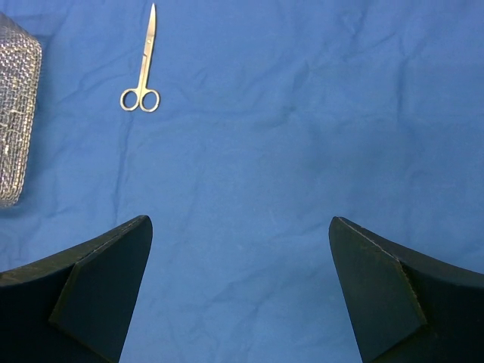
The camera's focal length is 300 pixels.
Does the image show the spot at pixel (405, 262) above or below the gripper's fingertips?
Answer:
Below
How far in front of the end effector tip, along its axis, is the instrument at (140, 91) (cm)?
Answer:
23.4 cm
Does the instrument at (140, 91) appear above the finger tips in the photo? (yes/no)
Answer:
Yes
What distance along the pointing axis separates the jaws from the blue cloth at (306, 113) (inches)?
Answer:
6.7 in
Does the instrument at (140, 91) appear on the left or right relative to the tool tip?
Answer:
Left
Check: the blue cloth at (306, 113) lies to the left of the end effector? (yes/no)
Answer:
No
